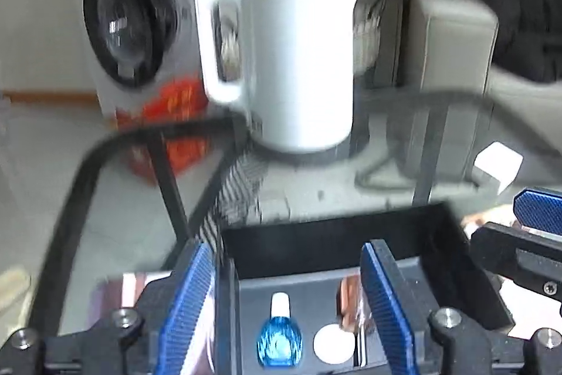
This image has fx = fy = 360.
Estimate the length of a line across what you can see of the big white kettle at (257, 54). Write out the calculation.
Real size: about 18.6 cm
Opposite edges: (200, 54), (352, 54)
Size in the image = 352 - 200 = 152 px
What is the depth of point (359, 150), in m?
0.451
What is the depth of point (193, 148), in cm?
47.7
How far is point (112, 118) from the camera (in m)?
1.447
